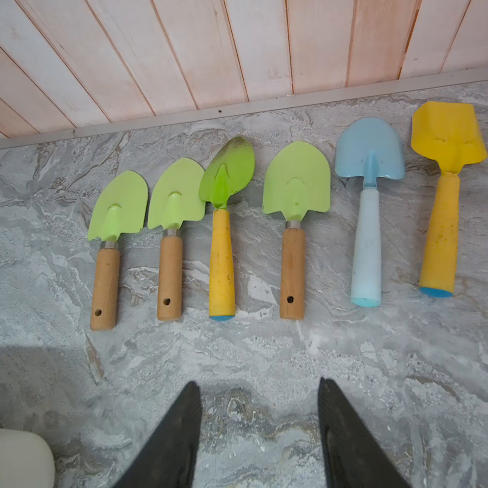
Input: Suppose the camera were aimed squarely at the yellow shovel at 445,127. Which way, right or left, should it pan to center the blue shovel at 369,148?
Output: Left
Input: When shrinking the frame from the left edge only, which survives the crop longest, the yellow shovel at 445,127 or the blue shovel at 369,148?
Output: The yellow shovel
Input: Scrolling through this picture from its upper end, which of the yellow handle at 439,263 or the yellow shovel at 445,127 do you come across first?
Output: The yellow shovel
Input: If this photo were flipped upside down, would the yellow handle appear below the blue shovel at 369,148?
Output: No
Input: If someone accidentally deleted half the image and the yellow handle vanished, which half went, right or left?
Output: Right
Input: What sign is the yellow handle's horizontal offset from centre if leftward counts as positive, positive or negative?
Output: Negative
